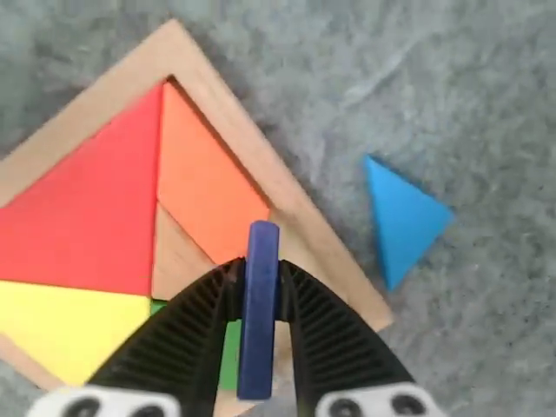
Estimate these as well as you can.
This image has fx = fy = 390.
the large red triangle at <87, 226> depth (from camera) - 13.0 centimetres
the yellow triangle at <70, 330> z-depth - 13.9 centimetres
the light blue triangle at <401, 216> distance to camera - 13.1 centimetres
